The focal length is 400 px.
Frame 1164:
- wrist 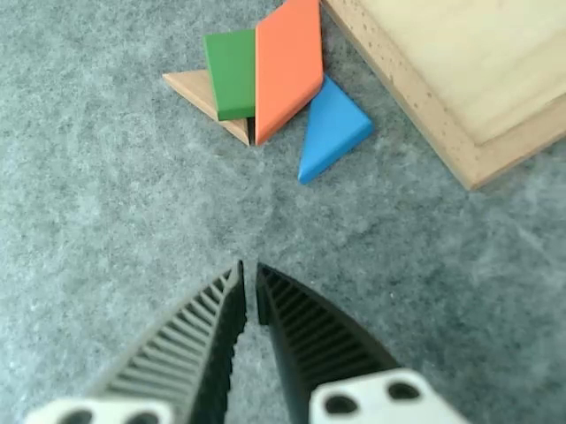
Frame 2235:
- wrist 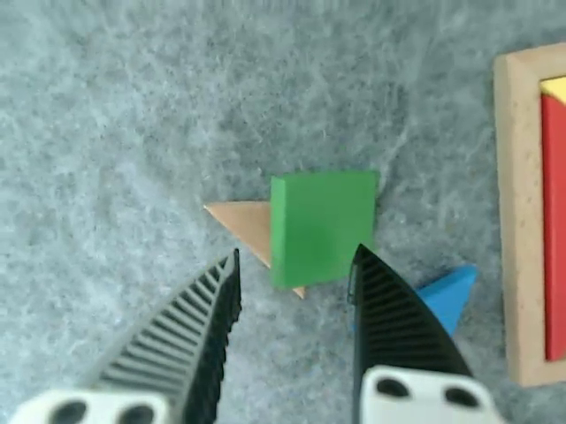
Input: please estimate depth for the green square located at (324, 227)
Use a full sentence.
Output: Relative to the camera, the green square located at (324, 227) sits at a depth of 4.9 inches.
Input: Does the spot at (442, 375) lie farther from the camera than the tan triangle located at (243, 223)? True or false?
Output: False.
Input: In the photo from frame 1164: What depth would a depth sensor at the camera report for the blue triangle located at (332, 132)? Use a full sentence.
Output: The estimated depth of the blue triangle located at (332, 132) from the camera is 5.6 inches.
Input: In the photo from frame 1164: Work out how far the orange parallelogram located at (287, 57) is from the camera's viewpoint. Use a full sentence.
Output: Looking through the camera, the orange parallelogram located at (287, 57) is about 5.8 inches away.
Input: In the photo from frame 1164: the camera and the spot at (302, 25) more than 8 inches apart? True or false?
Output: False.
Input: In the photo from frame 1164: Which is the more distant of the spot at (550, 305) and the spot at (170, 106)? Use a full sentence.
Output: Of the spot at (550, 305) and the spot at (170, 106), the one sitting further away is the spot at (170, 106).
